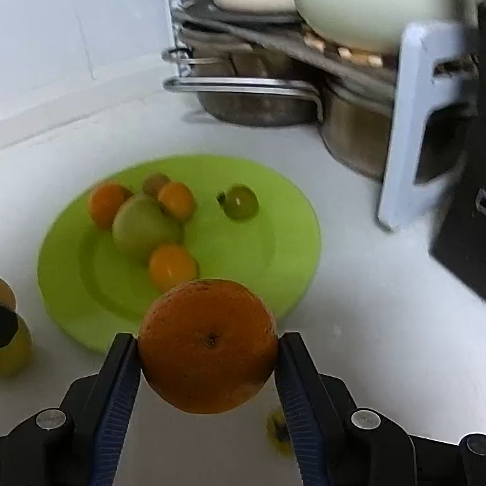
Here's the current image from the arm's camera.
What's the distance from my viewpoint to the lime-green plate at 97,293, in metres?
It's about 0.287 m away.
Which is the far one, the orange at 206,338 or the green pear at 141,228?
The green pear sits farther back.
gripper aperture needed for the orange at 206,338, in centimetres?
Around 4.0 cm, I'd say.
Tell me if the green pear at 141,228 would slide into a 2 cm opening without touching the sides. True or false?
False.
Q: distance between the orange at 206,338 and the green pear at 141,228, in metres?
About 0.185 m, straight-line.
